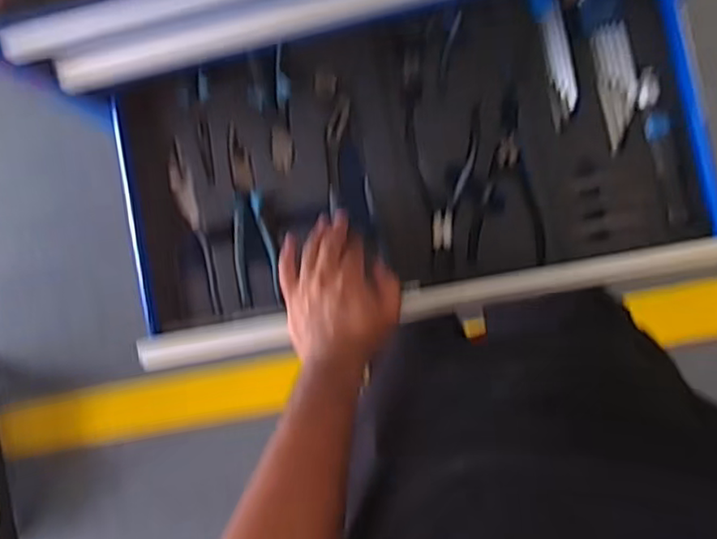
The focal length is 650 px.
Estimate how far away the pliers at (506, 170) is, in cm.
66.2
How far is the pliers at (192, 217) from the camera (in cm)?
70.0
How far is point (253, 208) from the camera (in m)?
0.68
